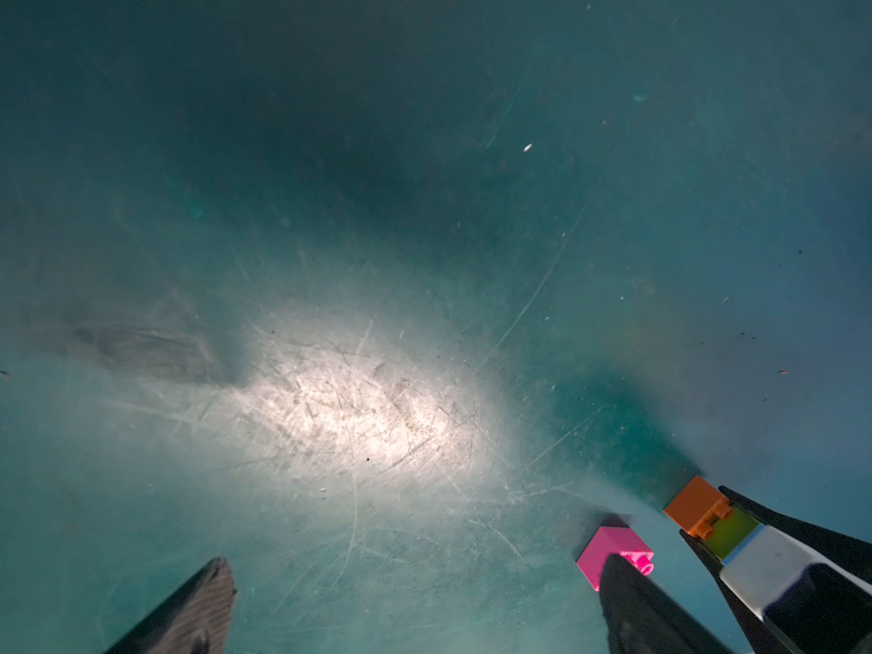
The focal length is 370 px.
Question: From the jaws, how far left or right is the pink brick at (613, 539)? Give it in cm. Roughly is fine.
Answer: About 12 centimeters right, I think.

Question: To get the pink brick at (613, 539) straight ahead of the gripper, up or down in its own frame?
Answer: It's down.

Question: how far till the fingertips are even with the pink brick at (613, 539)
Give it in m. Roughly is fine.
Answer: About 0.09 meters.

